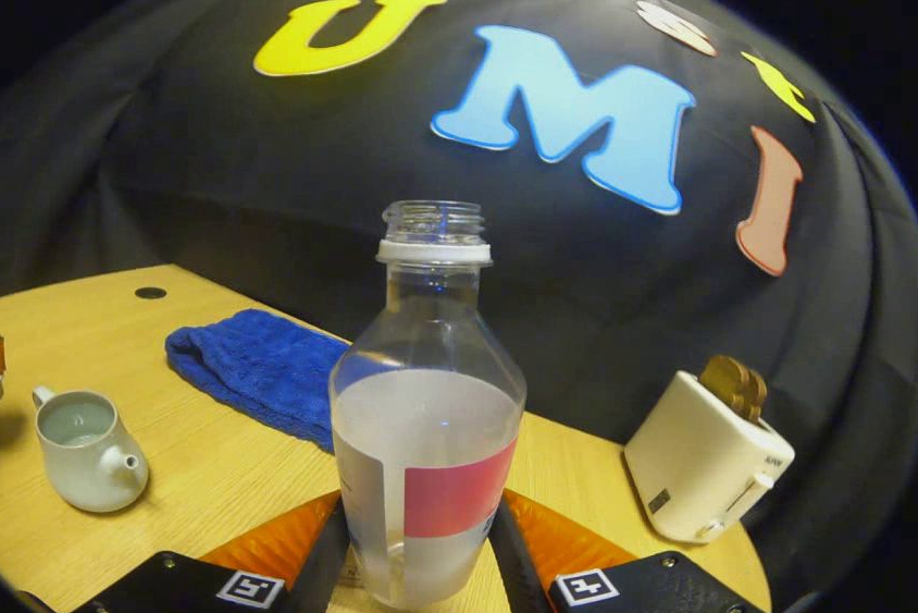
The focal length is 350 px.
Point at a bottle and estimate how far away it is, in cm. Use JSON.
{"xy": [426, 383], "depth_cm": 7.8}
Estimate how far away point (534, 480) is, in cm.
32.7
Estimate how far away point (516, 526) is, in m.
0.103
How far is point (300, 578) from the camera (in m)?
0.071
